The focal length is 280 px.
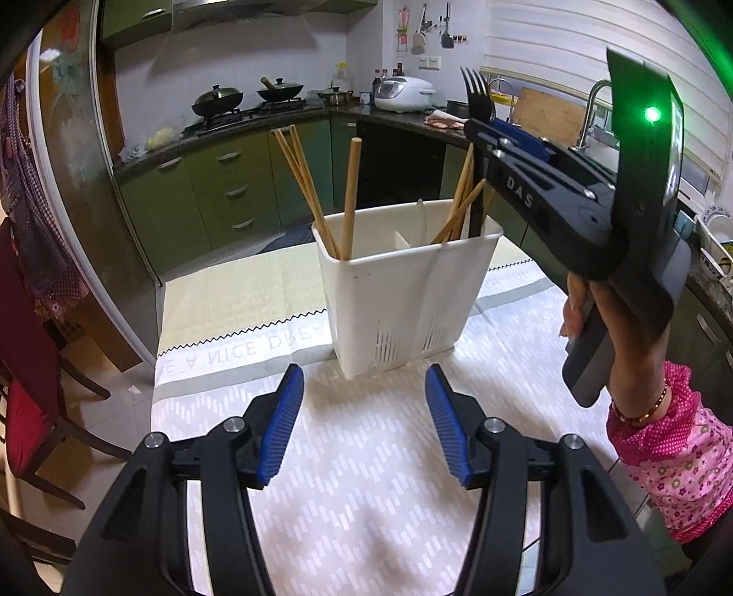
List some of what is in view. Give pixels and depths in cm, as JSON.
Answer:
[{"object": "white utensil holder", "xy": [403, 284], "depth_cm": 19.5}]

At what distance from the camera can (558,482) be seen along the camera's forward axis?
49 millimetres

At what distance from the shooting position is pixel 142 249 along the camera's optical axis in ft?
3.98

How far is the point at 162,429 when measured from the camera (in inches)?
8.85

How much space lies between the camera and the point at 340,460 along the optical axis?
222mm

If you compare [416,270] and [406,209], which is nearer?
[416,270]

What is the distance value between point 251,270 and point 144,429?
1.03 m

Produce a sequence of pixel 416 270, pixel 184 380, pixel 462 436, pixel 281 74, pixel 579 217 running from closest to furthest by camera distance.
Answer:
1. pixel 462 436
2. pixel 579 217
3. pixel 416 270
4. pixel 184 380
5. pixel 281 74

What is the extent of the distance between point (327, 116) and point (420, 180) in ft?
2.57

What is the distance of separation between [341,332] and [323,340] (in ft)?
0.33

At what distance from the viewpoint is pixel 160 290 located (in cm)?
137.9

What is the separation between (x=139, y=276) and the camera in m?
1.10

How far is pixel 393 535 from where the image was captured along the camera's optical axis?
17.2cm

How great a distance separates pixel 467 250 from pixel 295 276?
0.27m

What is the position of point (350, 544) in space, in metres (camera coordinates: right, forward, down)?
(-0.011, 0.166, 0.197)

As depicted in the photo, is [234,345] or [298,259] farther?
[298,259]

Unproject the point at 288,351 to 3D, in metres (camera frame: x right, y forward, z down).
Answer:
(-0.085, 0.306, 0.055)

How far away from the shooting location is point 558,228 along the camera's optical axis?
94mm
